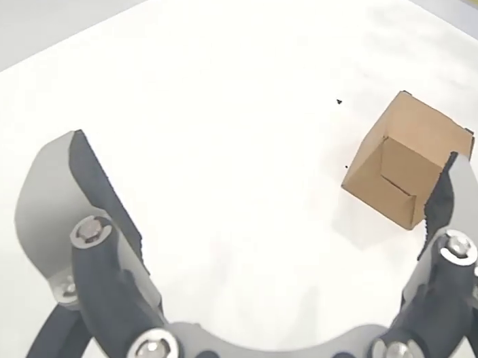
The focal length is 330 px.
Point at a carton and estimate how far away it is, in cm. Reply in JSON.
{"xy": [406, 154], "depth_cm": 26.8}
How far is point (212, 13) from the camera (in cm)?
44.5
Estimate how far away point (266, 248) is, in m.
0.257
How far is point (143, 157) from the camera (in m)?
0.278
